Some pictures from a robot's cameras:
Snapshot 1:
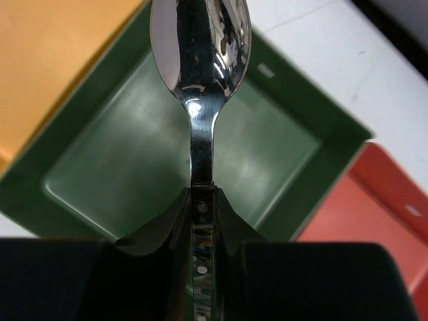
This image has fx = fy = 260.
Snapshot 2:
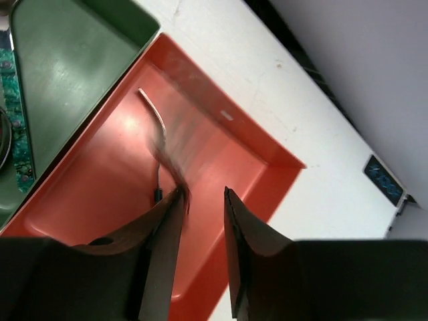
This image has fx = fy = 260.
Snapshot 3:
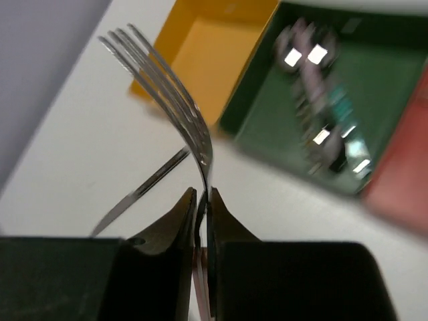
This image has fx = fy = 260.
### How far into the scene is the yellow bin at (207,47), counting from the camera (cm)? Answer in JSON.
{"value_cm": 45.0}

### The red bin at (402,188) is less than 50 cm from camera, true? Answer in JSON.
{"value": true}

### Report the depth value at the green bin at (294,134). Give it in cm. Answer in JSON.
{"value_cm": 34.6}

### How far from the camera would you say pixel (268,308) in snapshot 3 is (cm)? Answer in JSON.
{"value_cm": 2.9}

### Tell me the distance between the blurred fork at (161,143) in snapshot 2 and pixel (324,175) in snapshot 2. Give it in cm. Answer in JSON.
{"value_cm": 23.3}

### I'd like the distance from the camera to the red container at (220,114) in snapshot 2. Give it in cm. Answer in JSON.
{"value_cm": 26.6}

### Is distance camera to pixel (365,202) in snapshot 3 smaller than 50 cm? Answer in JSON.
{"value": true}

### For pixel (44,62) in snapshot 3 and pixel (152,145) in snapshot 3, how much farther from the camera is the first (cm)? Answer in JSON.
{"value_cm": 16.3}

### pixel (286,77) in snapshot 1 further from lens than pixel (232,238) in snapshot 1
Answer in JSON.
{"value": true}

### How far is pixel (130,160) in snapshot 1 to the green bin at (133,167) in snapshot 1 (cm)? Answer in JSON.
{"value_cm": 0.7}

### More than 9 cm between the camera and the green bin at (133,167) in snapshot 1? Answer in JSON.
{"value": true}

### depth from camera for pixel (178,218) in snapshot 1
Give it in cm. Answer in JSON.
{"value_cm": 9.8}

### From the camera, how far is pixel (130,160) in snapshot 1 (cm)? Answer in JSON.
{"value_cm": 22.9}

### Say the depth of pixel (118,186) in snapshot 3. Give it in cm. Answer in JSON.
{"value_cm": 44.6}

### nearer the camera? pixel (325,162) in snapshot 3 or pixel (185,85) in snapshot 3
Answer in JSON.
{"value": "pixel (325,162) in snapshot 3"}

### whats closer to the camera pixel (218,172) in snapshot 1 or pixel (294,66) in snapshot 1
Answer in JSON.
{"value": "pixel (294,66) in snapshot 1"}

